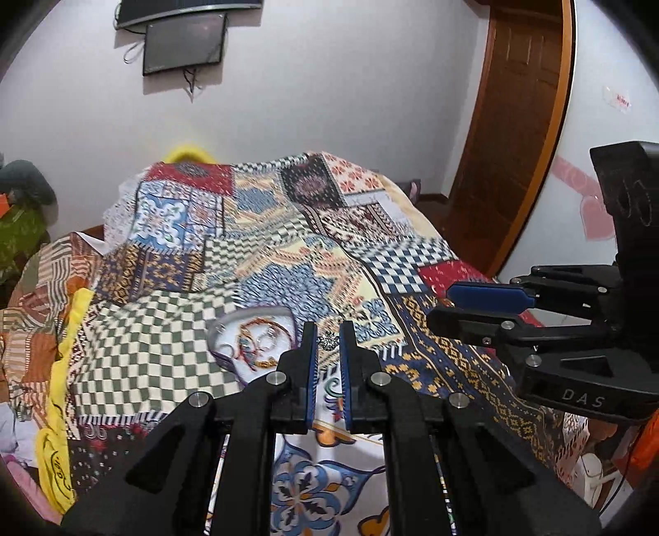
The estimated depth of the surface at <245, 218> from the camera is fifty-four centimetres.
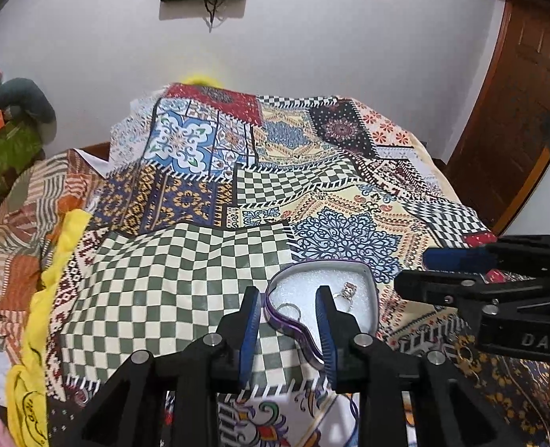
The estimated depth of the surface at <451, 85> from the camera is one hundred twenty-nine centimetres.
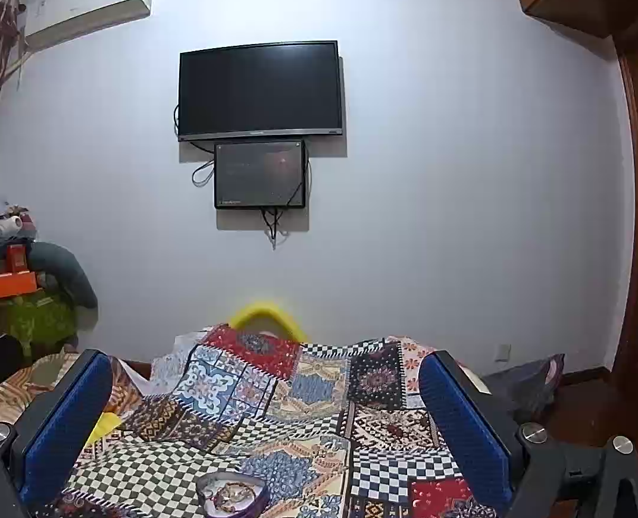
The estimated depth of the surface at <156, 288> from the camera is one hundred sixty-five centimetres.
